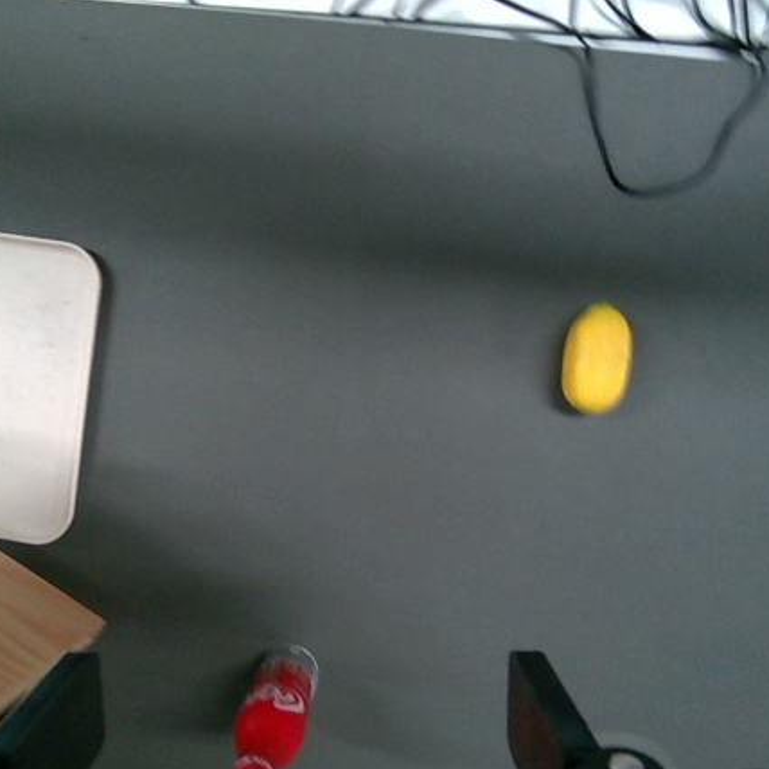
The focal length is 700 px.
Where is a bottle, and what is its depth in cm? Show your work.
Position in the image: (274, 710)
Edges: (238, 721), (303, 737)
Size in pixels = sqrt((303 - 238)^2 + (737 - 721)^2) = 67 px
True size: about 4.9 cm
Depth = focal length * true size / size in pixels = 700 * 4.9 / 67 = 51.2 cm
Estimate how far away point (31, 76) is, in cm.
59.6
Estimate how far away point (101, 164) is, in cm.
59.9
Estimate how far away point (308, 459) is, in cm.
61.1
